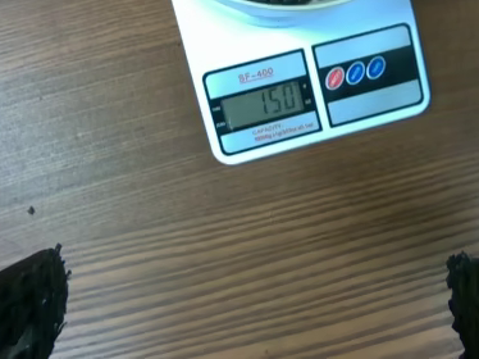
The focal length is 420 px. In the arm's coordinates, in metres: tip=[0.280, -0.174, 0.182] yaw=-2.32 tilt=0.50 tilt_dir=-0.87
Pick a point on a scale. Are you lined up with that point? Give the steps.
Scale: at (314, 90)
Where the gripper would land: (249, 188)
Gap right in the picture ~ 0.041 m
Gap up in the picture ~ 0.067 m
Picture right, in the arm's axes = (cos(yaw), sin(yaw)) = (cos(-2.32), sin(-2.32)) = (-0.681, -0.732)
Picture up, in the arm's axes = (-sin(yaw), cos(yaw)) = (0.732, -0.681)
Move = gap right * picture right + gap up * picture up = 0.041 * (-0.681, -0.732) + 0.067 * (0.732, -0.681) = (0.021, -0.076) m
New position = tip + move = (0.280, -0.174) + (0.021, -0.076) = (0.301, -0.250) m
Length of the move = sqrt(0.021**2 + (-0.076)**2) = 0.079 m
Lined up (within 0.02 m)? 0.079 >= 0.02, so no
